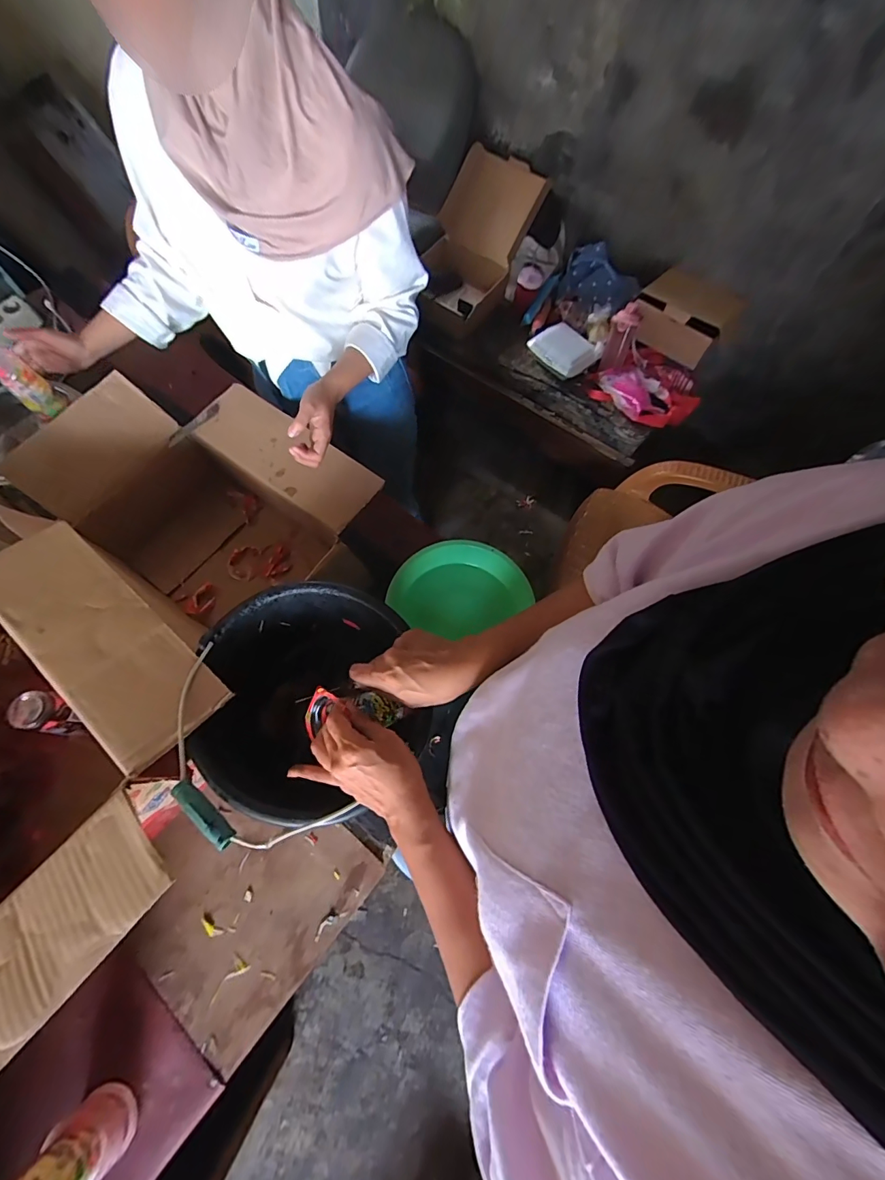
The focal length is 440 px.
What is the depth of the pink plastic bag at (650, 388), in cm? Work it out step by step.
Opposite edges: (599, 371), (684, 420)
True size ≈ 31.7 cm
Size in the image = sqrt((684 - 599)^2 + (420 - 371)^2) = 98 px
Distance from the camera = focal length * true size / size in the image = 440 * 31.7 / 98 = 142.3 cm
